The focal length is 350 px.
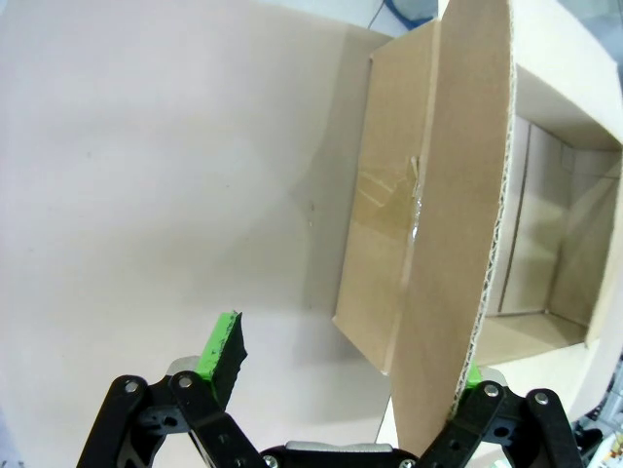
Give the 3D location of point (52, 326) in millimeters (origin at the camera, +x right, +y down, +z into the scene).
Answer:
(-231, 77, 249)

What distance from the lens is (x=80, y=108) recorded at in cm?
22.8

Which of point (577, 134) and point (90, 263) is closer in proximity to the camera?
point (90, 263)

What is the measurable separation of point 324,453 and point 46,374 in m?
0.32

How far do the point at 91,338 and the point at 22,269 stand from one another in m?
0.09

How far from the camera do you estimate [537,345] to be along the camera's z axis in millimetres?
315

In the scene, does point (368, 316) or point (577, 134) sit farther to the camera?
point (577, 134)

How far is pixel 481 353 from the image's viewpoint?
296 millimetres

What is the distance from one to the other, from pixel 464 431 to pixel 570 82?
13.69 inches

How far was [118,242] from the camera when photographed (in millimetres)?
258

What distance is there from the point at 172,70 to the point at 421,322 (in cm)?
25.4

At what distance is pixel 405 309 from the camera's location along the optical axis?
0.21 meters

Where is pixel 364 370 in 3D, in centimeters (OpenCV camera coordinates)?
(5.5, 13.9, 35.3)

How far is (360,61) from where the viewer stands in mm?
289

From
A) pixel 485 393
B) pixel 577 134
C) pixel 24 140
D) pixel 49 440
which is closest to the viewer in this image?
pixel 485 393

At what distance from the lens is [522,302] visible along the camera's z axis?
407mm

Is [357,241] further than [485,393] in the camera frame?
Yes

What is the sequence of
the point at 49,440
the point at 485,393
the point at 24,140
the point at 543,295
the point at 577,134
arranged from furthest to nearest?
the point at 543,295
the point at 577,134
the point at 49,440
the point at 24,140
the point at 485,393

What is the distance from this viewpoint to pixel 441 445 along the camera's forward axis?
0.260 ft

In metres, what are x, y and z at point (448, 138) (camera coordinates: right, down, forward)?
(0.069, -0.050, 0.164)

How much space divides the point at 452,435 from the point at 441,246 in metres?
0.10

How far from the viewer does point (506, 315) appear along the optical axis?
40.1 cm

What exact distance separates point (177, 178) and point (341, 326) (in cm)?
18.9
